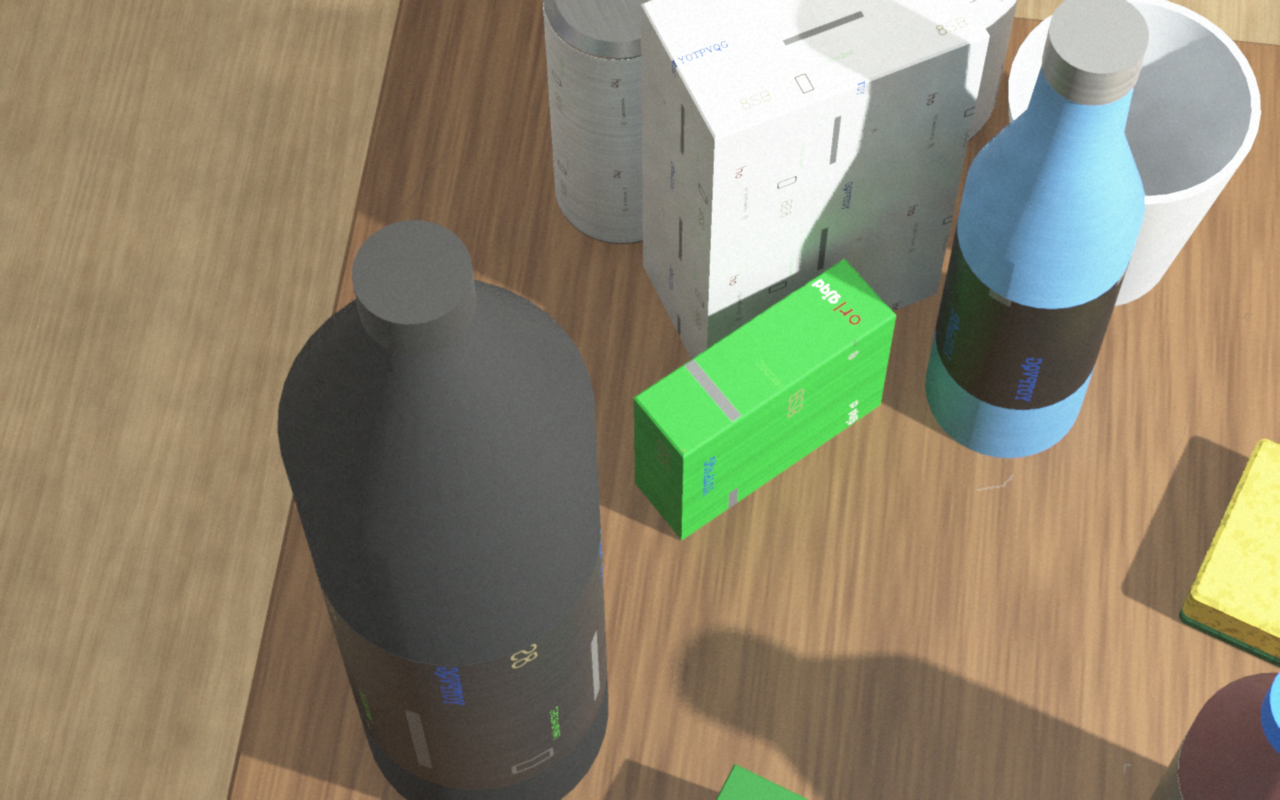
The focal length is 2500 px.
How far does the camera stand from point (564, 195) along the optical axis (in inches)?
38.27

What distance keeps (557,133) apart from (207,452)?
926 mm

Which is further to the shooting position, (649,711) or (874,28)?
(649,711)

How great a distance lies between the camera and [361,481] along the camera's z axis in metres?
0.66

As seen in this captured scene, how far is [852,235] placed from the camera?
2.958 feet

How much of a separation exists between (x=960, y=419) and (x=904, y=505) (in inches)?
1.51

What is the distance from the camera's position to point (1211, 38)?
914 millimetres

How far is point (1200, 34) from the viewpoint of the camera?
0.92 metres

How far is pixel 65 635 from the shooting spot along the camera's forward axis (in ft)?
5.72

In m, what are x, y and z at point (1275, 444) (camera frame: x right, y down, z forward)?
(0.233, 0.016, 0.916)

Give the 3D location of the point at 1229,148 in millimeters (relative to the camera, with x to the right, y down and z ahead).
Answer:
(216, -92, 915)

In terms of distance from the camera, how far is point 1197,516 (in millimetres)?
931

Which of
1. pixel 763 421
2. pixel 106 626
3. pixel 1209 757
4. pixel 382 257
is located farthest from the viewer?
pixel 106 626

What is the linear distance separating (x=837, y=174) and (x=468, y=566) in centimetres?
24.6

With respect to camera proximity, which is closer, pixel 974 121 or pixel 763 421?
pixel 763 421

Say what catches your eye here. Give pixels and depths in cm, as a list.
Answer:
- box [761,398]: 87.4 cm

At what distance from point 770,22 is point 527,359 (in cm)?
21.1

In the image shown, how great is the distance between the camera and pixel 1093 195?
0.80 m
